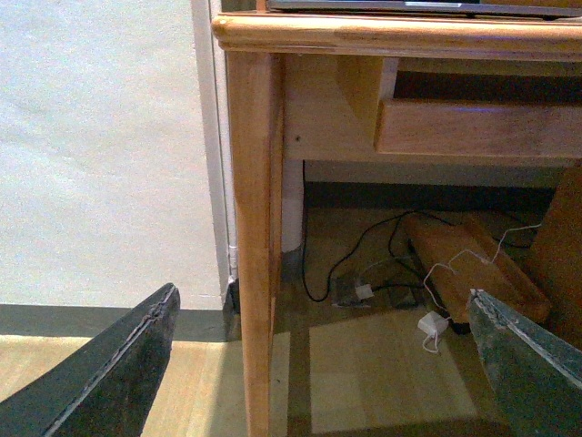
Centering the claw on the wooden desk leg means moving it 3.9 cm to the left and 1.4 cm up.
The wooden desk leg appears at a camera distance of 31.7 cm.
